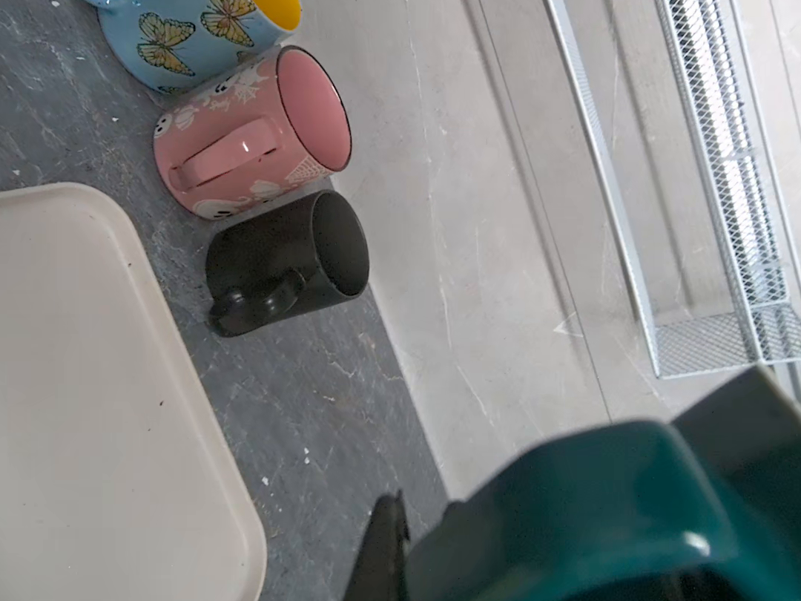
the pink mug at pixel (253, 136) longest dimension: 0.138 m
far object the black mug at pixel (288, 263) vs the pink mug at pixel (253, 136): The black mug
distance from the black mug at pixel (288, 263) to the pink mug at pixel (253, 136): 0.092 m
